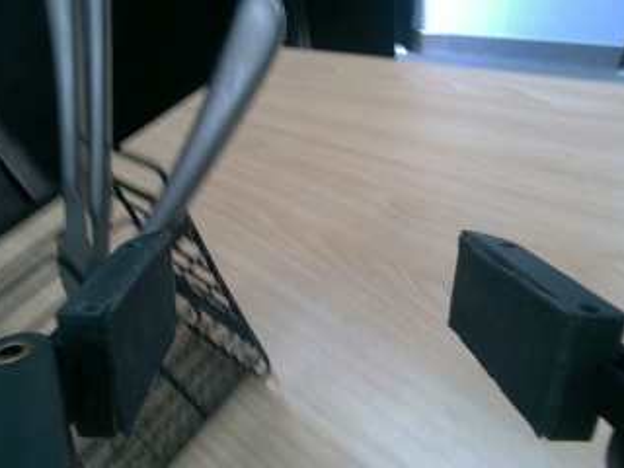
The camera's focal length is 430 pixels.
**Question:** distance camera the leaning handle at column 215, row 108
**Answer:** roughly 12.7 cm

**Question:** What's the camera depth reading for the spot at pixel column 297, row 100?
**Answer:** roughly 47.2 cm

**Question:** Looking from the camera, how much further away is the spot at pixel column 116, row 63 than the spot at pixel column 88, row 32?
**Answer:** roughly 97.6 cm

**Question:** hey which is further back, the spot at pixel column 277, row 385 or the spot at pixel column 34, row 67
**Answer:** the spot at pixel column 34, row 67

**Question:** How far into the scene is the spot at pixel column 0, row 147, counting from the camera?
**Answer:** roughly 99.1 cm

